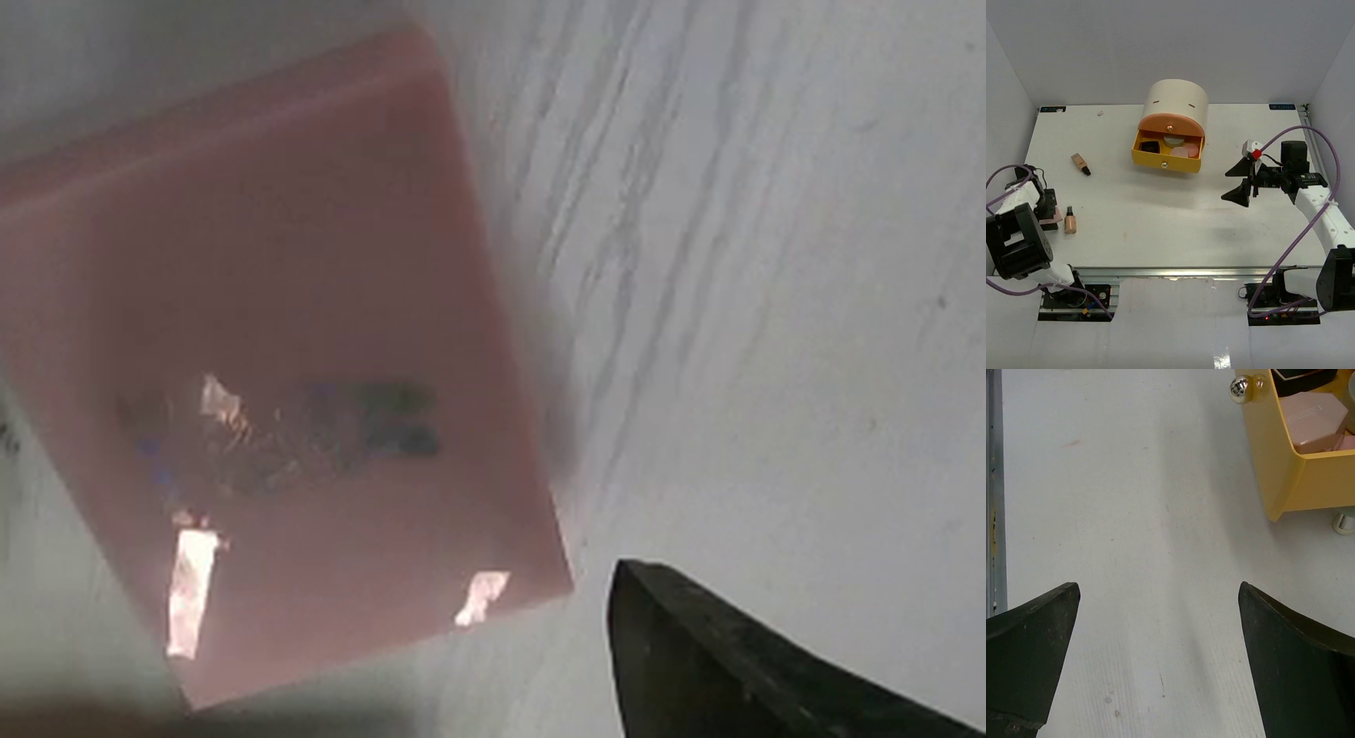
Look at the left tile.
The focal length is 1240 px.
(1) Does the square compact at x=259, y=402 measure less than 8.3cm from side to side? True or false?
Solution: True
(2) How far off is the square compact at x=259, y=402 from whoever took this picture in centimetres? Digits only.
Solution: 13.1
